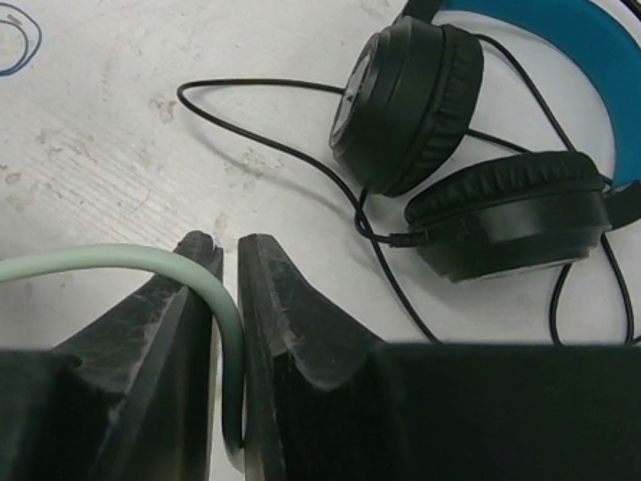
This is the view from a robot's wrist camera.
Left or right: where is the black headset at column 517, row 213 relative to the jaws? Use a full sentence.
To center on the black headset at column 517, row 213, the arm must translate right.

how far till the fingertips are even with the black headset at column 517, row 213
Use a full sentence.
The forward distance from the fingertips along the gripper's axis to the black headset at column 517, row 213 is 91 mm.

